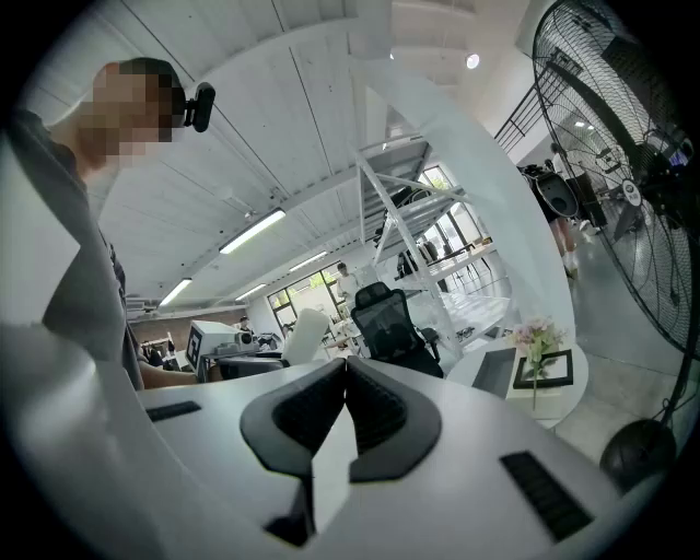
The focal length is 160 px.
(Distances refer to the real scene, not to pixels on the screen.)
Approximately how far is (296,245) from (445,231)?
444.0 centimetres

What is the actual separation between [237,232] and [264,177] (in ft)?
4.202

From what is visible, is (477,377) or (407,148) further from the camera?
(407,148)

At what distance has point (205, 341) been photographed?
0.177 metres

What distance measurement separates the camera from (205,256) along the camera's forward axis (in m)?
2.600

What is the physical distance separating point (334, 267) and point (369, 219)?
107.81 inches

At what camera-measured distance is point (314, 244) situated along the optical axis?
14.093 ft

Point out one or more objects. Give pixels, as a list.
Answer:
- box (499, 370)

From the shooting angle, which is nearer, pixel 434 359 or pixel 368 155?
pixel 368 155

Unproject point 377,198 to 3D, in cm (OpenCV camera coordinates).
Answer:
(28.0, -79.4, 156.2)

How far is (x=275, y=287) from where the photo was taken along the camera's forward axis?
4550 mm

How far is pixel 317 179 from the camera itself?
240.8 centimetres

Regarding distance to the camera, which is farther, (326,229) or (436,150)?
(326,229)

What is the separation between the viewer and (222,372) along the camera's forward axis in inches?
6.42

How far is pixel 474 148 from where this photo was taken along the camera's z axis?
560 millimetres

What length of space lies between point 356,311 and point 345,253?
3.382 meters

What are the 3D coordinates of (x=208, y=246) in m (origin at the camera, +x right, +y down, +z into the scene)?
(-2.616, -0.561, 2.470)

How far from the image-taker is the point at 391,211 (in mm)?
836
